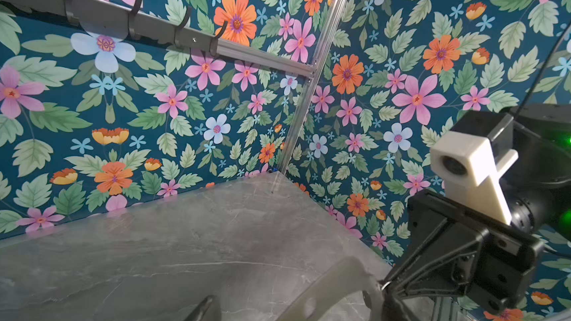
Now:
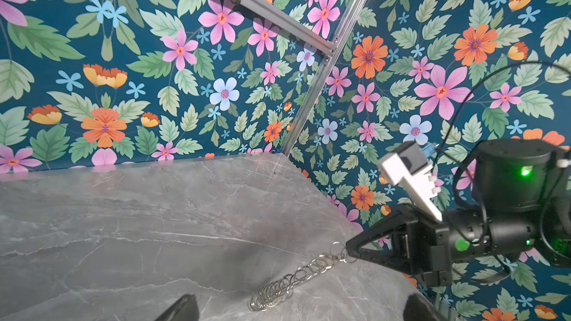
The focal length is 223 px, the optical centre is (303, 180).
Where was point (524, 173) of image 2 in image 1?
moved
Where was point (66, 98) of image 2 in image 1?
[79, 160]
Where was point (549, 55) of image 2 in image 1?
[508, 57]
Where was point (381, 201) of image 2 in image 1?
[376, 206]
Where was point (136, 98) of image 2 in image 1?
[138, 148]
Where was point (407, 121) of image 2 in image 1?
[389, 129]
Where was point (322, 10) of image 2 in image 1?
[297, 39]
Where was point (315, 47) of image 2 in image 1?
[295, 73]
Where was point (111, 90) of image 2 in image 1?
[116, 146]
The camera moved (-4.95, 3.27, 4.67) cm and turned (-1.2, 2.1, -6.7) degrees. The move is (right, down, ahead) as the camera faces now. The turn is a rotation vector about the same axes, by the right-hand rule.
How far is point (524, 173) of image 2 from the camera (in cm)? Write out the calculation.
Match in image 1: it moved, so can't triangulate
Depth: about 21.8 cm
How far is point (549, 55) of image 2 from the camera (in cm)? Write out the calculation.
Match in image 1: (508, 57)
Lens distortion: small, but non-square pixels can throw off triangulation
Depth: about 49.6 cm
